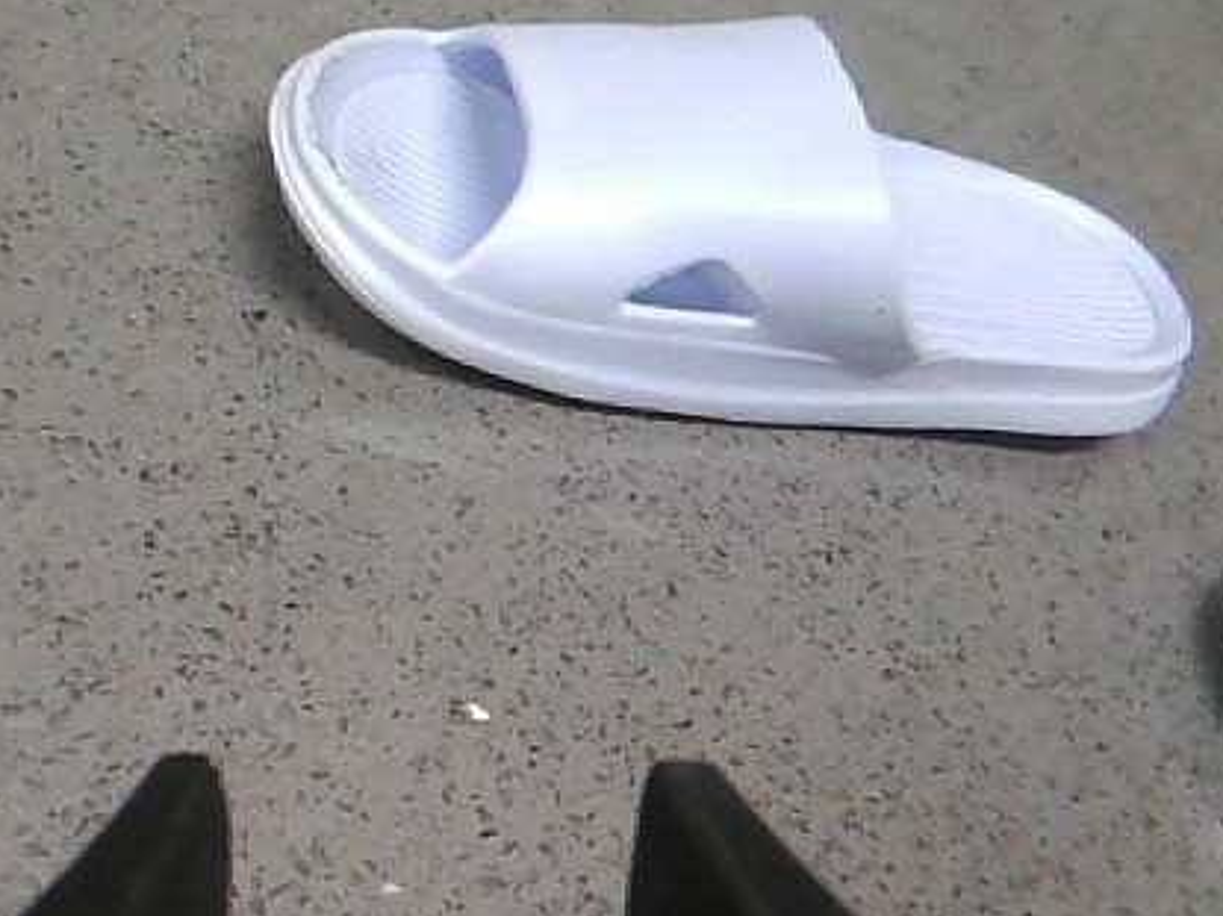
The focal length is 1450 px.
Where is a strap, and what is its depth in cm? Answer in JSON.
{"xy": [688, 145], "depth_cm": 30.0}
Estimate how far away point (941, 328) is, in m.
0.331
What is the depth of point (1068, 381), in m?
0.343
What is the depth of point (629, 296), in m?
0.298
